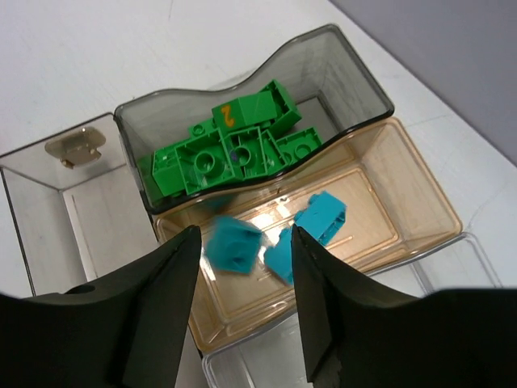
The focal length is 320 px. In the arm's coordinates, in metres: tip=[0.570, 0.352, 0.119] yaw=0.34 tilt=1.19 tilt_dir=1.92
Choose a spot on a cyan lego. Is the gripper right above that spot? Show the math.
Cyan lego: at (232, 248)
Spot straight below the gripper: (250, 255)
Offset right in the image ≈ -0.013 m
Offset up in the image ≈ 0.003 m
Image right, in the arm's axes = (cos(yaw), sin(yaw)) = (cos(0.34), sin(0.34)) = (0.943, 0.333)
Image up, in the arm's axes = (-sin(yaw), cos(yaw)) = (-0.333, 0.943)
Move = offset right × image right + offset up × image up = -0.013 × (0.943, 0.333) + 0.003 × (-0.333, 0.943) = (-0.013, -0.002) m
Target = tip + move = (0.570, 0.352) + (-0.013, -0.002) = (0.557, 0.350) m
Distance to move = √((-0.013)² + (-0.002)²) = 0.013 m
Lined up (within 0.02 m)? 0.013 < 0.02, so yes
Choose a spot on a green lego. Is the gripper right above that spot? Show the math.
Green lego: at (246, 111)
Spot straight below the gripper: (250, 255)
Offset right in the image ≈ -0.003 m
Offset up in the image ≈ 0.088 m
Image right, in the arm's axes = (cos(yaw), sin(yaw)) = (cos(0.34), sin(0.34)) = (0.943, 0.333)
Image up, in the arm's axes = (-sin(yaw), cos(yaw)) = (-0.333, 0.943)
Move = offset right × image right + offset up × image up = -0.003 × (0.943, 0.333) + 0.088 × (-0.333, 0.943) = (-0.032, 0.082) m
Target = tip + move = (0.570, 0.352) + (-0.032, 0.082) = (0.538, 0.434) m
Distance to move = √((-0.032)² + 0.082²) = 0.088 m
Lined up (within 0.02 m)? 0.088 ≥ 0.02, so no
